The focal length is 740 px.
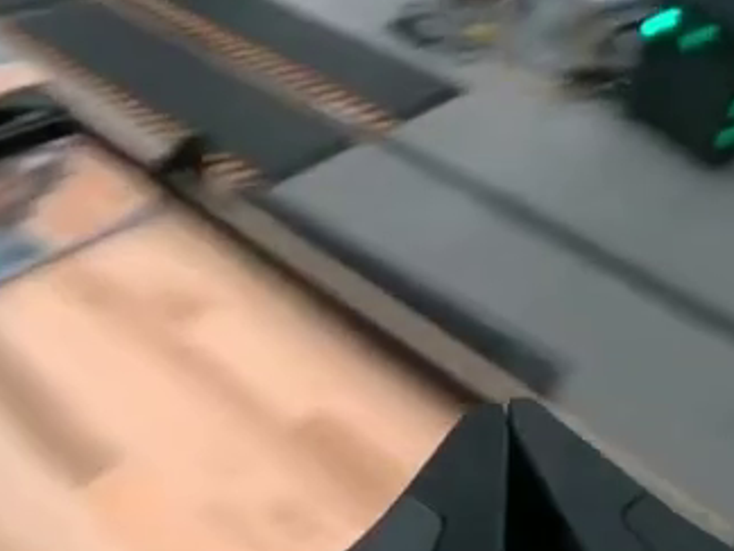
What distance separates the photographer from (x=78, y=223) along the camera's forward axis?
2.321 ft

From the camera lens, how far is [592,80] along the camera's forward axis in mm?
3386

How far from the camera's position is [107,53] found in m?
3.07

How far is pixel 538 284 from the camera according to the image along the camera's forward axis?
218.6cm

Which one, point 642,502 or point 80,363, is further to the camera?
point 80,363

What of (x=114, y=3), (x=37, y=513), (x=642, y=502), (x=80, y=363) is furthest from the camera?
(x=114, y=3)

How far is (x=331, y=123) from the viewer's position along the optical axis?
110.44 inches

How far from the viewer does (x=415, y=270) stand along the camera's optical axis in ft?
7.13

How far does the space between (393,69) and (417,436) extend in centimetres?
287.7

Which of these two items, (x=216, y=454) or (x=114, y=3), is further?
(x=114, y=3)

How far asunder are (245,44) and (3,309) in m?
2.86

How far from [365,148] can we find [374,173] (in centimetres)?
15.7

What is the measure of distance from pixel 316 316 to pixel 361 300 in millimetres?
40

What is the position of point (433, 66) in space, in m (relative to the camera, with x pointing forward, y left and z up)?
(3.286, -0.300, 0.920)

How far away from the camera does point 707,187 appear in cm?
274.6

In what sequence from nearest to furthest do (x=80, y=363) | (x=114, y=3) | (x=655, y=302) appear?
1. (x=80, y=363)
2. (x=655, y=302)
3. (x=114, y=3)

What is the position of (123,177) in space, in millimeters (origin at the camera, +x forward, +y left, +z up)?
(769, 245, 98)

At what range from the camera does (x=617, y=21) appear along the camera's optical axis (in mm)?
3488

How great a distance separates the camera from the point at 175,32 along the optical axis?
329.0 cm

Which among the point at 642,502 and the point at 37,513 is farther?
the point at 37,513

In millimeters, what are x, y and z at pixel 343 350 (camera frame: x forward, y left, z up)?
(599, 19, -61)

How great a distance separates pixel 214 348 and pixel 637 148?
2683 millimetres

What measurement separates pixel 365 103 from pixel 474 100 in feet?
1.54
